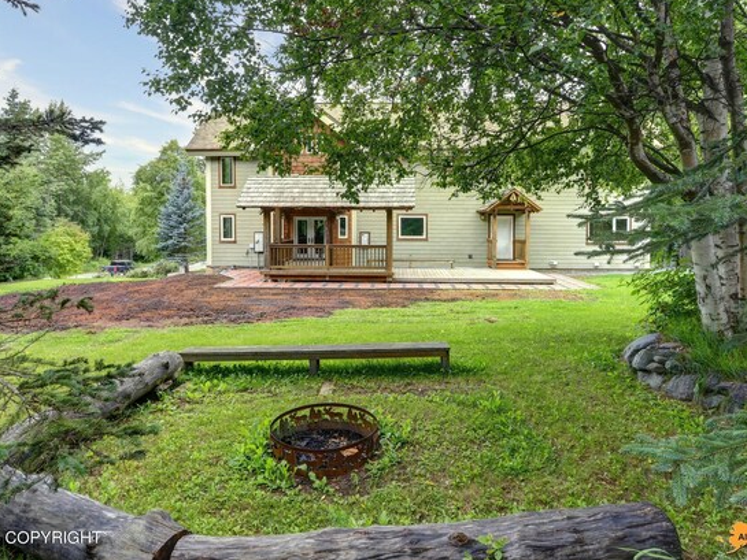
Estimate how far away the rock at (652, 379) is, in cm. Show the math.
Endpoints: (636, 375), (663, 384)
Real size ≈ 34.7 cm
Size in pixels = √((663 − 636)² + (384 − 375)²) = 28 px
Focal length ≈ 470 px
Distance = focal length × real size ÷ size in pixels = 470 × 34.7 ÷ 28 = 582.5 cm
